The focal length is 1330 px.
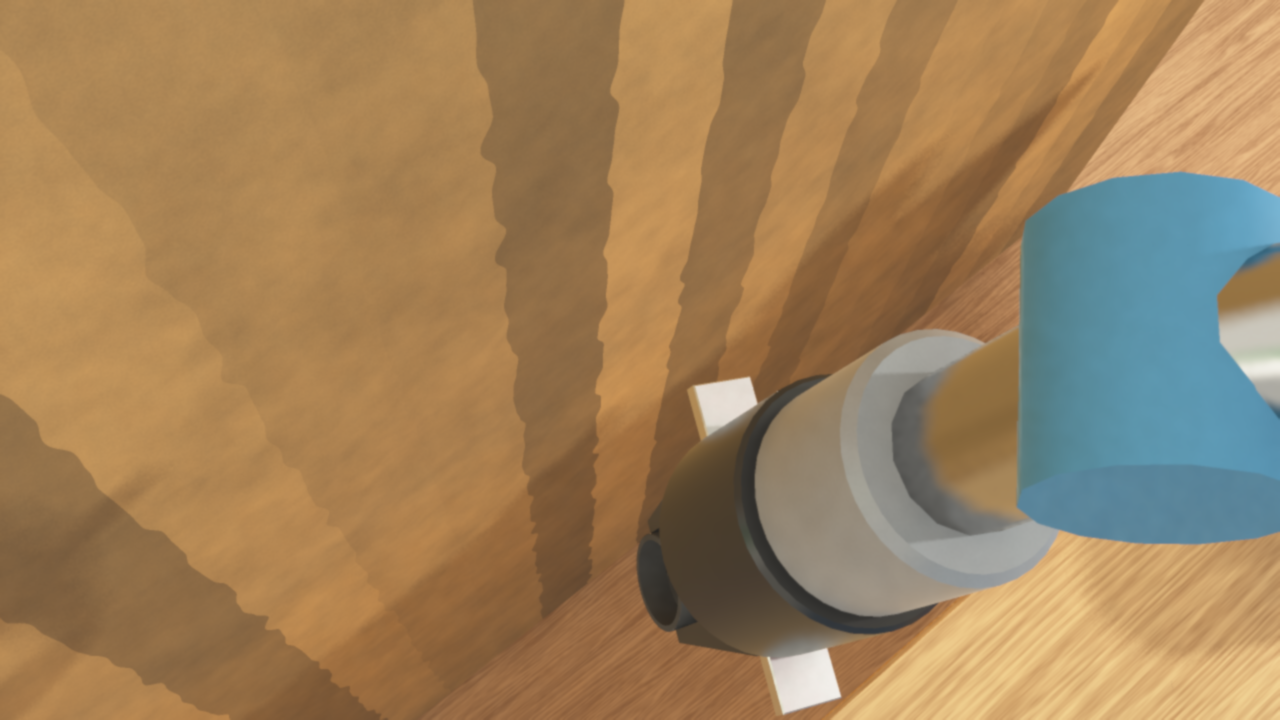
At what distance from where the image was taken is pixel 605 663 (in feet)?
4.313

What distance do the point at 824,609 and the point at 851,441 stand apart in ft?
0.214

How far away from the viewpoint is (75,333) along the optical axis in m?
0.388

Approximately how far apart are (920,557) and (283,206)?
0.219 metres

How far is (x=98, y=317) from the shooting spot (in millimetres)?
390

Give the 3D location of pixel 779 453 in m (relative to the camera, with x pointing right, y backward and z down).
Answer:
(0.038, -0.363, 0.025)

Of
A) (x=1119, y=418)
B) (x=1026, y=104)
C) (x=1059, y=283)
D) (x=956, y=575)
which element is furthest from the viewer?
(x=1026, y=104)

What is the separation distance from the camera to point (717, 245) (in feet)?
2.451

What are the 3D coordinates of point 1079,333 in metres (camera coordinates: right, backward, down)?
(0.087, -0.263, -0.005)

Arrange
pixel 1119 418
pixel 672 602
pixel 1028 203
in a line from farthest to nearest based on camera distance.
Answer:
pixel 1028 203
pixel 672 602
pixel 1119 418

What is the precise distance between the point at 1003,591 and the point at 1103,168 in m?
0.994

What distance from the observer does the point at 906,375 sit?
341mm

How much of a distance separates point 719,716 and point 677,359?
54.5 cm

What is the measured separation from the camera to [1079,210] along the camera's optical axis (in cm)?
27.3

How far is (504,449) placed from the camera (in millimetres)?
776

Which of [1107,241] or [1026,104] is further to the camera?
[1026,104]

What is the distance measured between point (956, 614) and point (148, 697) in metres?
0.417

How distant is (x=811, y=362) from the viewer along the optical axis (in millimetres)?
1227

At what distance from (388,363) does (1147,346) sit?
0.369 meters

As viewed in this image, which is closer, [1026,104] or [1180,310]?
[1180,310]

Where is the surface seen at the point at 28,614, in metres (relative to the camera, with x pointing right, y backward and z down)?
(-0.236, -0.514, 0.098)

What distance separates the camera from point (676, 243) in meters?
0.695

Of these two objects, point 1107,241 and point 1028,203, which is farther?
point 1028,203
